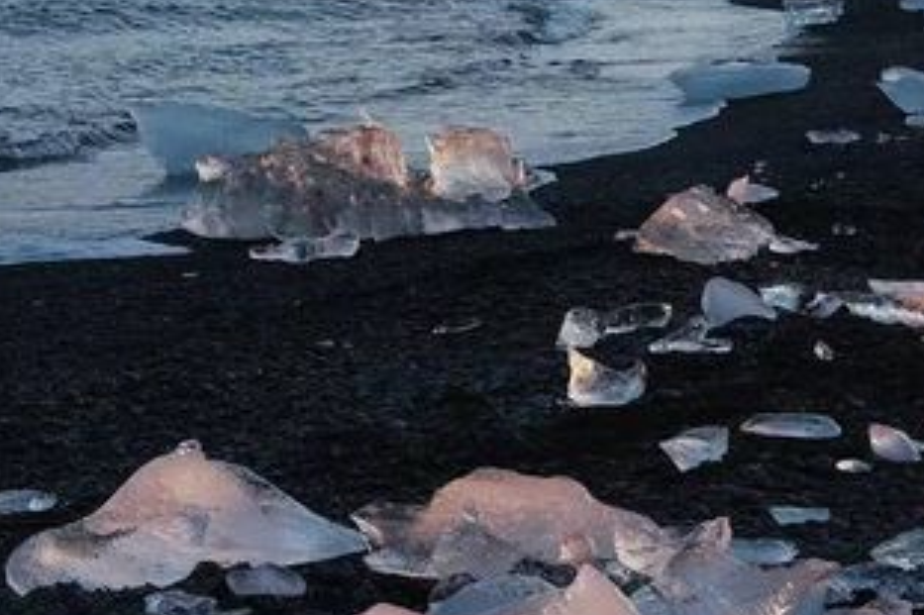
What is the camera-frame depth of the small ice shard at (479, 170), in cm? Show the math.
Edge pixels: (427, 169), (530, 170)
Actual size across the line of sight ≈ 26.3 cm
Apparent size = sqrt((530 - 427)^2 + (170 - 169)^2) = 103 px
Focal length ≈ 2500 px
Distance from the camera = focal length * actual size / apparent size = 2500 * 26.3 / 103 = 638.3 cm
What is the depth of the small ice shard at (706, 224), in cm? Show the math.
Edge pixels: (649, 214), (771, 249)
Actual size across the line of sight ≈ 28.5 cm
Apparent size = sqrt((771 - 649)^2 + (249 - 214)^2) = 127 px
Distance from the camera = focal length * actual size / apparent size = 2500 * 28.5 / 127 = 561.0 cm
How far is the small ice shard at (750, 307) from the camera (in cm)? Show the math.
Edge pixels: (699, 304), (791, 304)
Actual size across the line of sight ≈ 17.7 cm
Apparent size = 791 - 699 = 92 px
Distance from the camera = focal length * actual size / apparent size = 2500 * 17.7 / 92 = 481.0 cm
